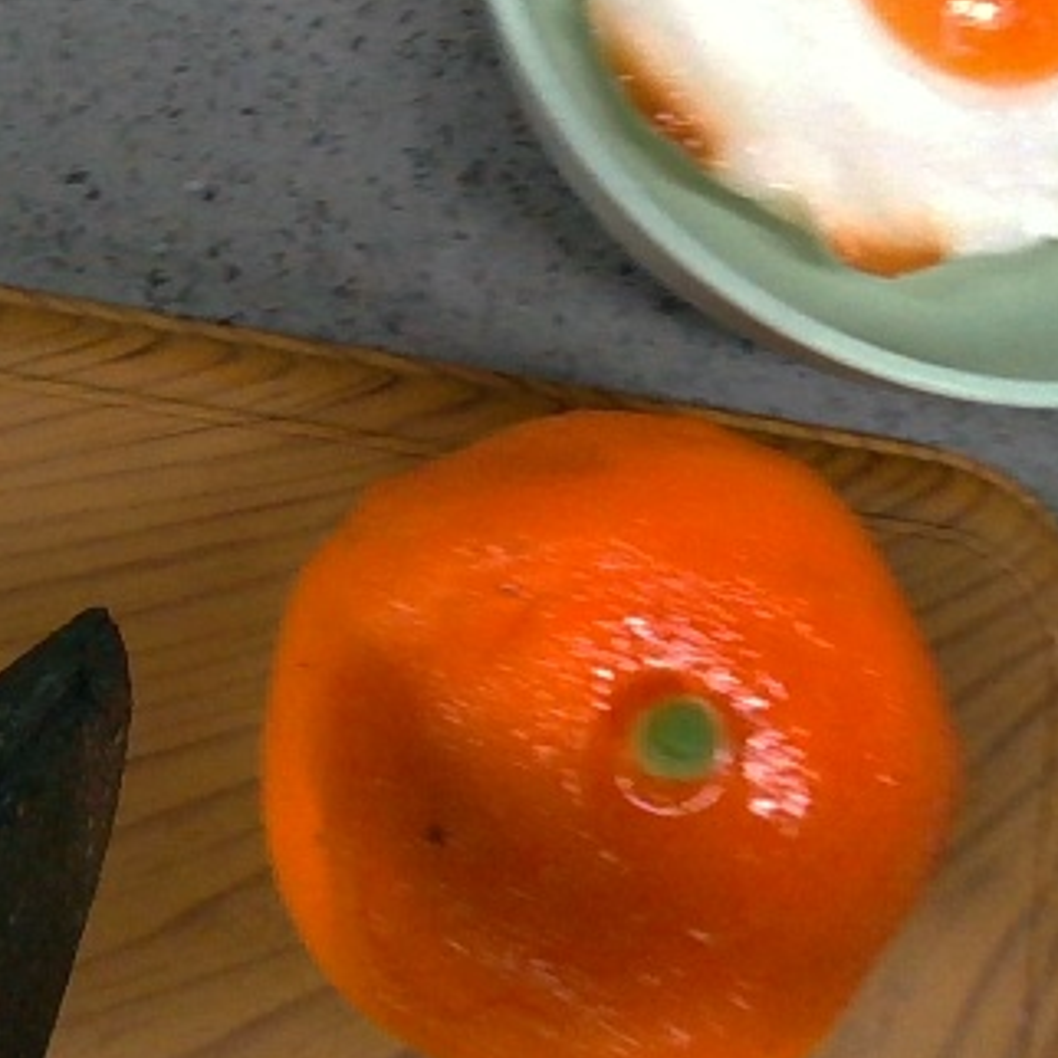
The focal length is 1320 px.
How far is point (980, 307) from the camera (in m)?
0.175
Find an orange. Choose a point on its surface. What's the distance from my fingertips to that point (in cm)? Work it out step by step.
Where the fingertips would meet: pixel (677, 665), depth ≈ 10.2 cm
Orange: pixel (609, 754), depth ≈ 11.3 cm
Ahead = object depth − fingertip depth = 11.3 − 10.2 = 1.1 cm
Right of the fingertips ≈ -0.5 cm
Down from the fingertips ≈ 1.0 cm
Straight-line distance = √(ahead² + right² + down²) = √(1.1² + (-0.5)² + 1.0²) = 1.6 cm
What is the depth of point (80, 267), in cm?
18.3
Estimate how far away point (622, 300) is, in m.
0.194
